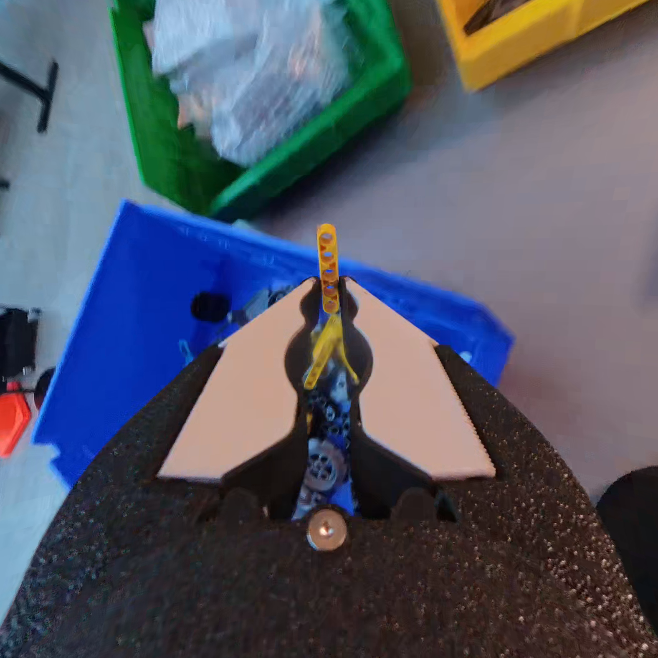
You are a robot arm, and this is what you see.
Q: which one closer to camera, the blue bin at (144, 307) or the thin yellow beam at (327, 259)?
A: The thin yellow beam sits closer.
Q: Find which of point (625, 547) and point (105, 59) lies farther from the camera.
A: Point (105, 59), I'd say.
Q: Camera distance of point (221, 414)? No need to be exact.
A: Close to 0.08m.
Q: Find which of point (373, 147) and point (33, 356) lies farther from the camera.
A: I'd go with point (33, 356).
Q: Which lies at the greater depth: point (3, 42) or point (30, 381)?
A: Probably point (3, 42).
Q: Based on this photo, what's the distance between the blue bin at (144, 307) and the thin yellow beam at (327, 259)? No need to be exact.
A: About 0.24m, straight-line.
